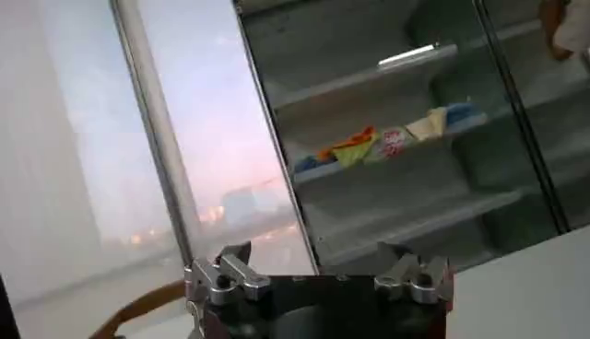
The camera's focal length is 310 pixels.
less depth (pixel (353, 37) vs pixel (408, 227)) = pixel (408, 227)
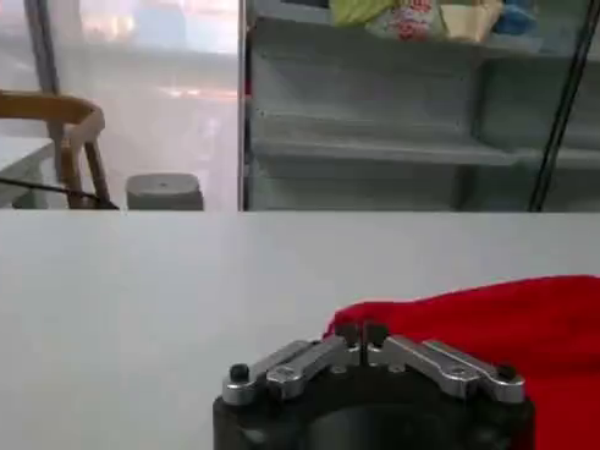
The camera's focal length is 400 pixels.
less depth (pixel (155, 356) vs pixel (394, 164)) = pixel (155, 356)
